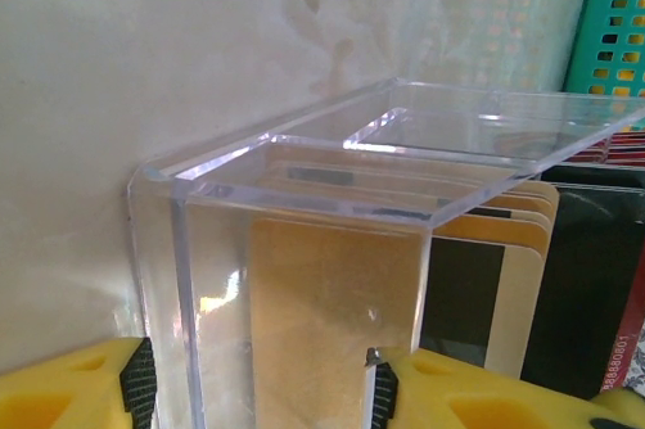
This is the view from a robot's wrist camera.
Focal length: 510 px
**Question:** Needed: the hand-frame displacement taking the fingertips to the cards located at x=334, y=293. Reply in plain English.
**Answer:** Getting the fingertips onto the cards located at x=334, y=293 requires moving 15 mm right, 9 mm up and 9 mm forward.

